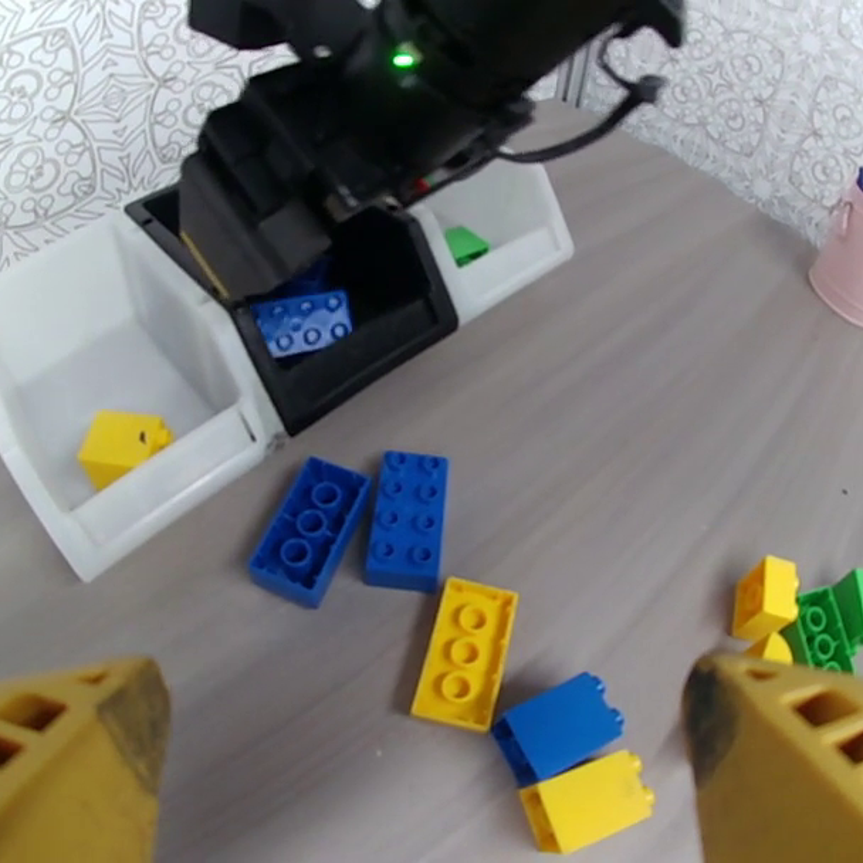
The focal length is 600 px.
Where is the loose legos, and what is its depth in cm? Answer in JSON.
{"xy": [406, 518], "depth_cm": 26.5}
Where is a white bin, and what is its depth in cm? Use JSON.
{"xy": [33, 355], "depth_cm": 31.7}
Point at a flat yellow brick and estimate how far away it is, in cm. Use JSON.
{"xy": [464, 652], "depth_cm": 23.7}
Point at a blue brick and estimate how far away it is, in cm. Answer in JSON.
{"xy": [557, 723], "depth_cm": 19.6}
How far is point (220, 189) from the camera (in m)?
0.195
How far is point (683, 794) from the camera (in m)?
0.198
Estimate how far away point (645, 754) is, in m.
0.213
